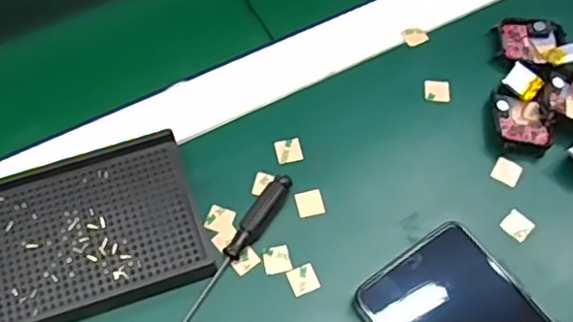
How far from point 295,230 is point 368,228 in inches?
1.75

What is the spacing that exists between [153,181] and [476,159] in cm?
20.1

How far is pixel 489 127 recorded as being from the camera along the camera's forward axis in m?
0.40

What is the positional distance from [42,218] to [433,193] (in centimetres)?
23.5

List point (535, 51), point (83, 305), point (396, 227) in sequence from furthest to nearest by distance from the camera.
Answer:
point (535, 51), point (396, 227), point (83, 305)

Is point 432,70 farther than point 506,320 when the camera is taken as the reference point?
Yes

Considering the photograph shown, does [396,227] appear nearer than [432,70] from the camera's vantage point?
Yes

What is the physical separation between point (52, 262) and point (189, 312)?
82 millimetres

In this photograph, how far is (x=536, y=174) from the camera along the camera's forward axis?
392 millimetres

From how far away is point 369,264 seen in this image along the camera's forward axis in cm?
36.5

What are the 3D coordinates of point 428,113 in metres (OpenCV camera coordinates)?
(0.093, -0.031, 0.410)

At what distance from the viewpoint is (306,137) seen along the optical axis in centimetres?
39.8

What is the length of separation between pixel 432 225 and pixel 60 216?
22.0 cm

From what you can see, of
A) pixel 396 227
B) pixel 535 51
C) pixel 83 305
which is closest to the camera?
pixel 83 305

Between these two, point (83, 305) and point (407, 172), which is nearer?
point (83, 305)

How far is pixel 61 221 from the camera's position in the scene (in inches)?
13.82

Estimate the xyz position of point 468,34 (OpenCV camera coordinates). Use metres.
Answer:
(0.127, -0.088, 0.440)

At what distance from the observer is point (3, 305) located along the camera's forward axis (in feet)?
1.07

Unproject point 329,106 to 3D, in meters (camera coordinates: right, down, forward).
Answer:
(0.028, -0.036, 0.411)

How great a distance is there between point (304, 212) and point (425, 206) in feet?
0.24

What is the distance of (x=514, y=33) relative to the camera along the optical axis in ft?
1.41

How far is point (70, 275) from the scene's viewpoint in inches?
13.29

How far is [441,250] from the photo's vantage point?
353 millimetres
